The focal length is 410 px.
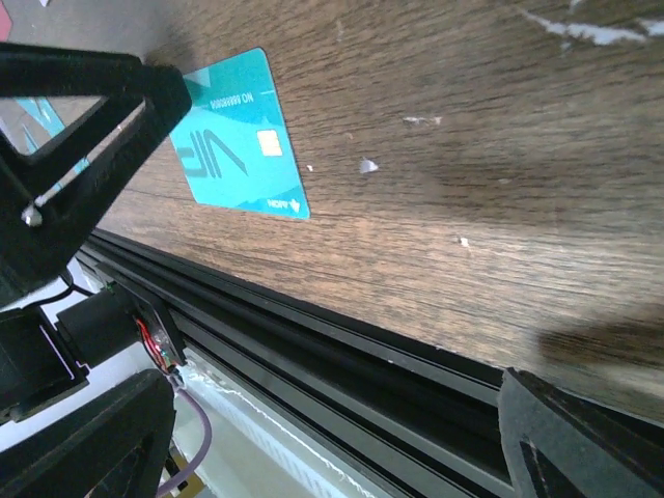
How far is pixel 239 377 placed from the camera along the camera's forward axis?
0.929 feet

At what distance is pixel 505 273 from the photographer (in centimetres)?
9.2

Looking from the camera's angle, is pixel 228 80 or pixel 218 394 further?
pixel 218 394

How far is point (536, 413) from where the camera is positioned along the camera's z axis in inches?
3.20

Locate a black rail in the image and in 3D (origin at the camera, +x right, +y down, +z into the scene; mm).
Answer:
(342,342), at (6, 43, 185)

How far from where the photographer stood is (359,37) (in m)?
0.091

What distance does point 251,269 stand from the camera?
0.188 metres

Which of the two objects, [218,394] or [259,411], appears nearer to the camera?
[259,411]

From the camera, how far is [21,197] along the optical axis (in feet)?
0.365

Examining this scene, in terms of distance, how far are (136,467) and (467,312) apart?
0.279 feet

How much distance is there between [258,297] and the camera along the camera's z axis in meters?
0.215

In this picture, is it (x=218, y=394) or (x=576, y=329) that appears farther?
(x=218, y=394)

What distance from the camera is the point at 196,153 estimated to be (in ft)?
0.571

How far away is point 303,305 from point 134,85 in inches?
4.27

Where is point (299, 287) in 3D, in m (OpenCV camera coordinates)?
(-0.012, 0.016, 0.164)

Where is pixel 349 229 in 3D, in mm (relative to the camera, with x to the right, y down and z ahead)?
(6, -6, 125)

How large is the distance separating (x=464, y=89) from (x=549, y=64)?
0.016 m

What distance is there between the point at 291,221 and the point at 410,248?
52mm
